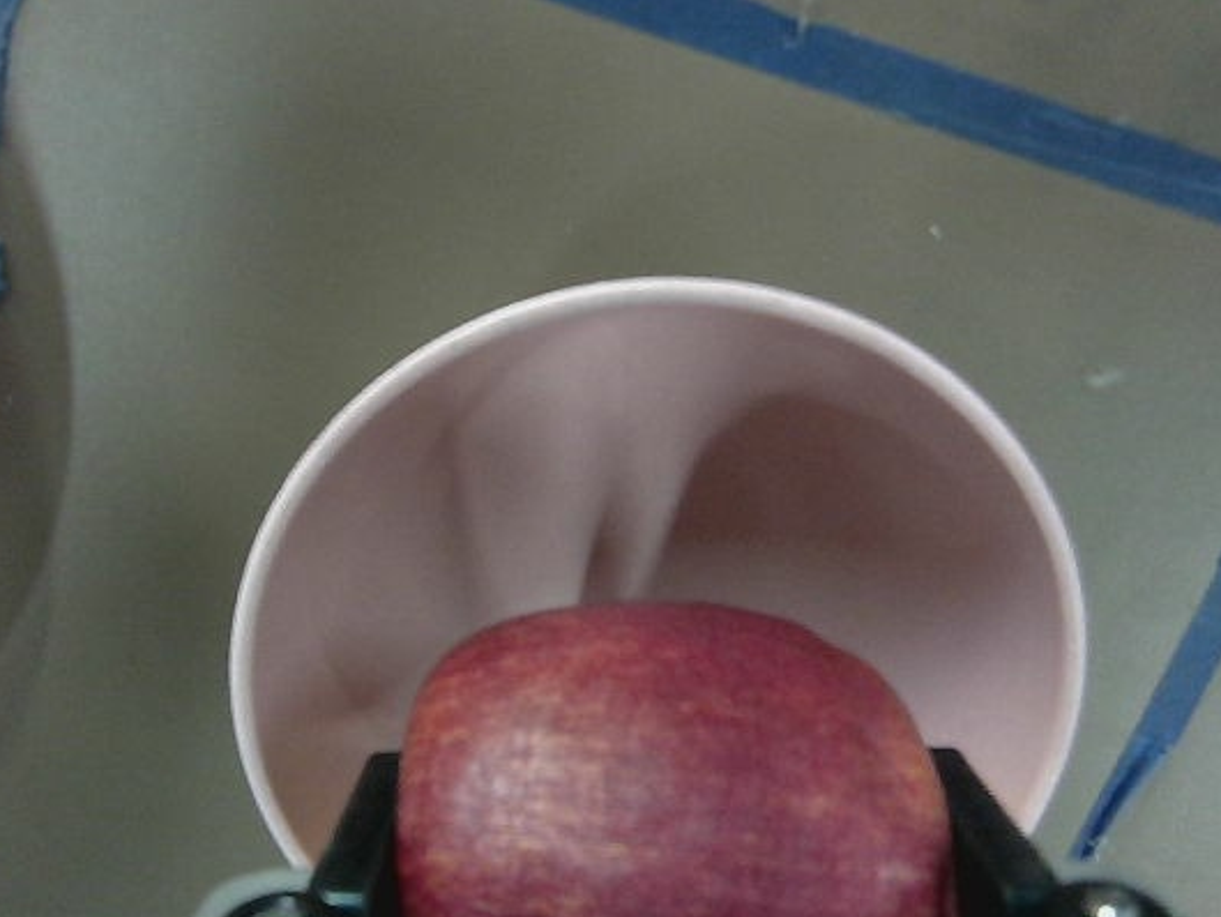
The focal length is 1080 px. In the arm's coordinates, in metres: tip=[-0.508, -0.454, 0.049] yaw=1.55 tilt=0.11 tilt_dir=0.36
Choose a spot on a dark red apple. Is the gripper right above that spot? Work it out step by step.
Dark red apple: pixel (666, 849)
Where the gripper would land: (660, 806)
Gap right in the image ≈ -0.002 m
Gap up in the image ≈ 0.017 m (measured parallel to the ground, though from here the point appears below the landing spot)
Image right, in the arm's axes = (cos(yaw), sin(yaw)) = (cos(1.55), sin(1.55)) = (0.021, 1.000)
Image up, in the arm's axes = (-sin(yaw), cos(yaw)) = (-1.000, 0.021)
Move = gap right · image right + gap up · image up = -0.002 · (0.021, 1.000) + 0.017 · (-1.000, 0.021) = (-0.017, -0.002) m
Target = tip + move = (-0.508, -0.454) + (-0.017, -0.002) = (-0.525, -0.456) m
Distance to move = √((-0.017)² + (-0.002)²) = 0.017 m
Lined up (within 0.02 m)? 0.017 < 0.02, so yes
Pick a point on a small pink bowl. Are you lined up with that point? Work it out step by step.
Small pink bowl: pixel (519, 457)
Where the gripper would land: (660, 806)
Gap right in the image ≈ -0.021 m
Gap up in the image ≈ 0.042 m
Image right, in the arm's axes = (cos(yaw), sin(yaw)) = (cos(1.55), sin(1.55)) = (0.021, 1.000)
Image up, in the arm's axes = (-sin(yaw), cos(yaw)) = (-1.000, 0.021)
Move = gap right · image right + gap up · image up = -0.021 · (0.021, 1.000) + 0.042 · (-1.000, 0.021) = (-0.042, -0.020) m
Target = tip + move = (-0.508, -0.454) + (-0.042, -0.020) = (-0.550, -0.474) m
Distance to move = √((-0.042)² + (-0.020)²) = 0.047 m
Lined up (within 0.02 m)? 0.047 ≥ 0.02, so no
